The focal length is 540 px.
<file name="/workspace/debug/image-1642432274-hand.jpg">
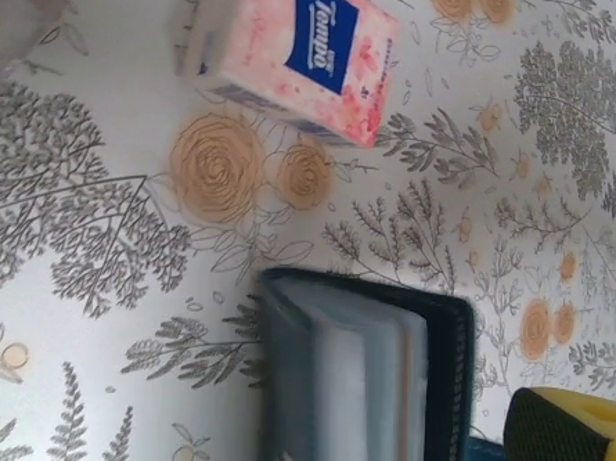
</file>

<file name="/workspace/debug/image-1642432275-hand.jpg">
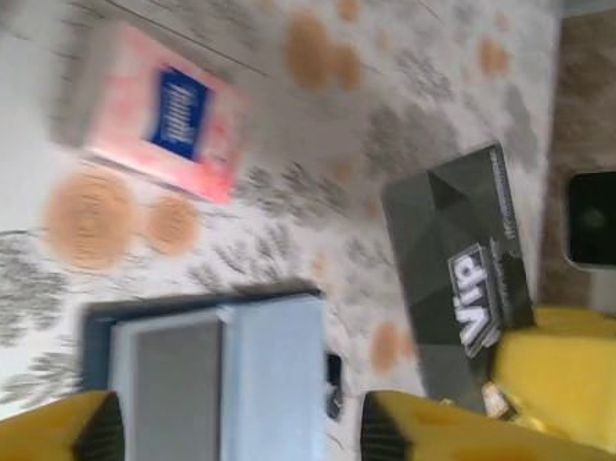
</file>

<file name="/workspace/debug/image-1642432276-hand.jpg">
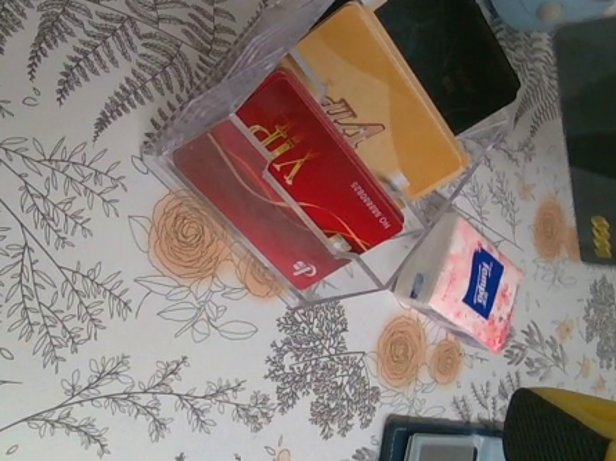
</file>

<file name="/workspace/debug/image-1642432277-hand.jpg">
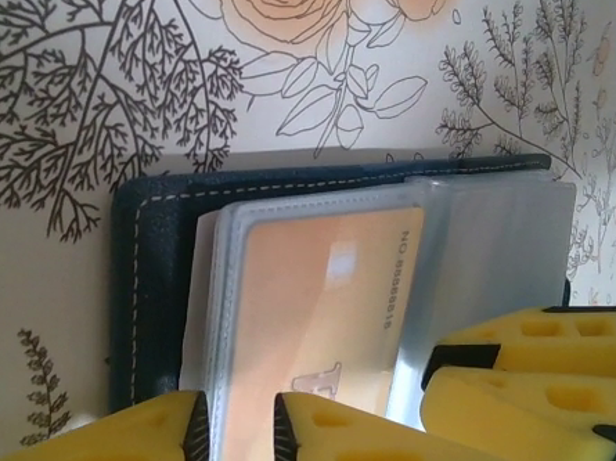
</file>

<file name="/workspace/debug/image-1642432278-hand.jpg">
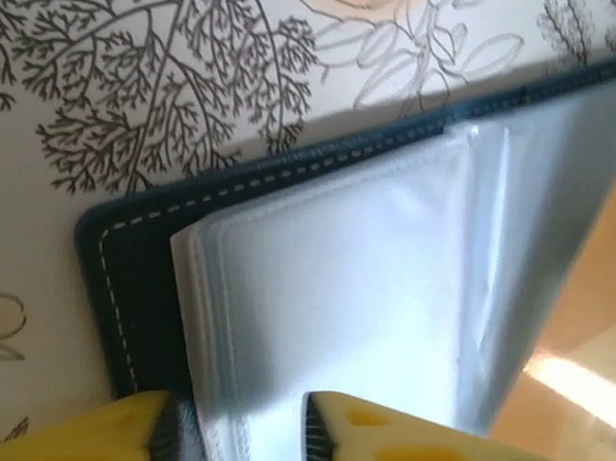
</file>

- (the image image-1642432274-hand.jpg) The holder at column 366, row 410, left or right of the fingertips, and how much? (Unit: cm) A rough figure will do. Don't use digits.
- four centimetres right
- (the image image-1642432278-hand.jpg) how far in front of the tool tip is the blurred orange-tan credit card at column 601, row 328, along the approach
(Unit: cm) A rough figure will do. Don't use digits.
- three centimetres
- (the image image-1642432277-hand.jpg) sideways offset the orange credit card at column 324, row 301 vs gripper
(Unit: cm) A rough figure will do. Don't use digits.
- two centimetres right
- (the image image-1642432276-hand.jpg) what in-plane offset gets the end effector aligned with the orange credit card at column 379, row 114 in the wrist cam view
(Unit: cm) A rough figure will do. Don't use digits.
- six centimetres right, then two centimetres up
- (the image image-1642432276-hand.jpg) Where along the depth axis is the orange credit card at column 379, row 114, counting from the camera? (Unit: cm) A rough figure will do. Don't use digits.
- twenty-one centimetres
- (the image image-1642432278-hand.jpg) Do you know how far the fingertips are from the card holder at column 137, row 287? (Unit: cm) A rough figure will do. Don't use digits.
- three centimetres
